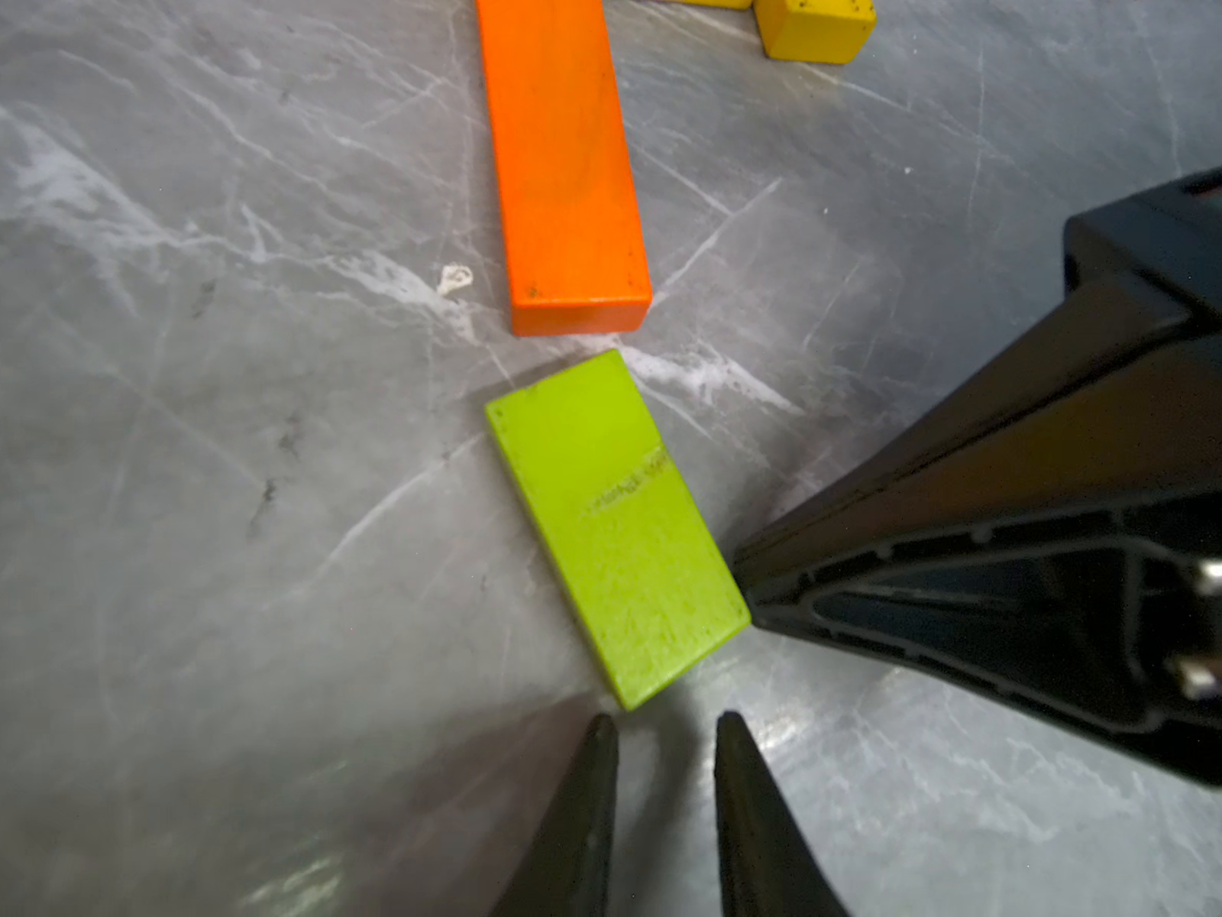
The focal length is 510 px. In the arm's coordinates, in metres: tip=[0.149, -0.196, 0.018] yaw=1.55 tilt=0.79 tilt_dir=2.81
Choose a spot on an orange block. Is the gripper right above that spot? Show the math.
Orange block: at (564, 160)
Where the gripper would land: (658, 729)
Error right in the image ~ -0.026 m
Error up in the image ~ 0.108 m
Image right, in the arm's axes = (cos(yaw), sin(yaw)) = (cos(1.55), sin(1.55)) = (0.021, 1.000)
Image up, in the arm's axes = (-sin(yaw), cos(yaw)) = (-1.000, 0.021)
Move = error right * image right + error up * image up = -0.026 * (0.021, 1.000) + 0.108 * (-1.000, 0.021) = (-0.109, -0.024) m
Target = tip + move = (0.149, -0.196) + (-0.109, -0.024) = (0.040, -0.220) m
Distance to move = sqrt((-0.109)**2 + (-0.024)**2) = 0.112 m
Lined up (within 0.02 m)? 0.112 >= 0.02, so no
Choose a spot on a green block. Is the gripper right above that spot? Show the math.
Green block: at (619, 523)
Where the gripper would land: (658, 729)
Error right in the image ~ -0.012 m
Error up in the image ~ 0.037 m
Image right, in the arm's axes = (cos(yaw), sin(yaw)) = (cos(1.55), sin(1.55)) = (0.021, 1.000)
Image up, in the arm's axes = (-sin(yaw), cos(yaw)) = (-1.000, 0.021)
Move = error right * image right + error up * image up = -0.012 * (0.021, 1.000) + 0.037 * (-1.000, 0.021) = (-0.037, -0.011) m
Target = tip + move = (0.149, -0.196) + (-0.037, -0.011) = (0.112, -0.207) m
Distance to move = sqrt((-0.037)**2 + (-0.011)**2) = 0.039 m
Lined up (within 0.02 m)? 0.039 >= 0.02, so no
